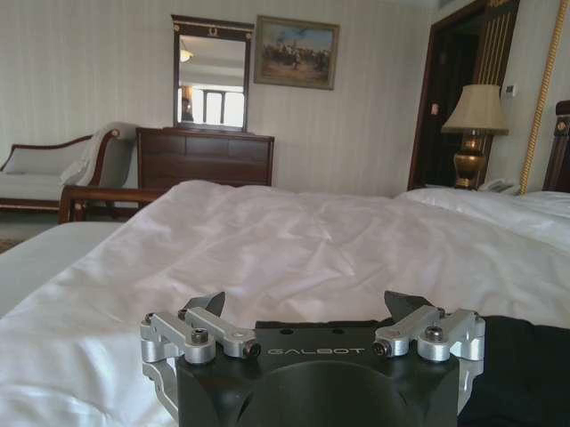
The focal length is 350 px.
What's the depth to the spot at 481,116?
approx. 2343 mm
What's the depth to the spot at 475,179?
approx. 2550 mm
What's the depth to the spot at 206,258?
approx. 615 mm
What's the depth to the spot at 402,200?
approx. 1626 mm
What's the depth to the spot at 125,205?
approx. 3481 mm
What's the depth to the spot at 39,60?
approx. 3087 mm
